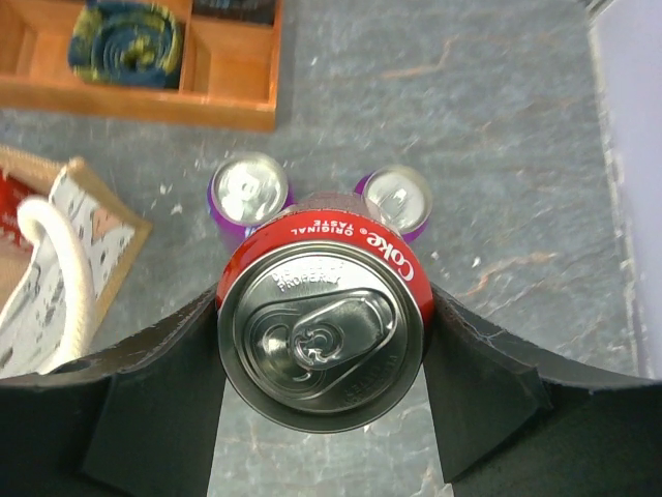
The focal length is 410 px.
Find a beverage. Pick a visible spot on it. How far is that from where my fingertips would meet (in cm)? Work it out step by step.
Where the fingertips would meet: pixel (325, 295), depth ≈ 14.9 cm
Beverage: pixel (325, 302), depth ≈ 10.5 cm
Forward = object depth − fingertip depth = 10.5 − 14.9 = -4.4 cm
Right of the fingertips ≈ 0.0 cm
Down from the fingertips ≈ -0.3 cm
Distance = √(forward² + right² + down²) = √((-4.4)² + 0.0² + (-0.3)²) = 4.4 cm
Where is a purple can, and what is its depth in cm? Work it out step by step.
Pixel: (400, 192)
Edges: (376, 172), (427, 222)
Apparent span = √((427 − 376)² + (222 − 172)²) = 71 px
True span ≈ 5.5 cm
Depth = focal length × true span / apparent span = 410 × 5.5 / 71 = 31.8 cm
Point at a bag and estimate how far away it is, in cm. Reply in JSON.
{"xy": [44, 289], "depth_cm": 24.4}
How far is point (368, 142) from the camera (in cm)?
44.5
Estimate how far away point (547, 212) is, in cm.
46.4
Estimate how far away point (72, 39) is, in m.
0.348
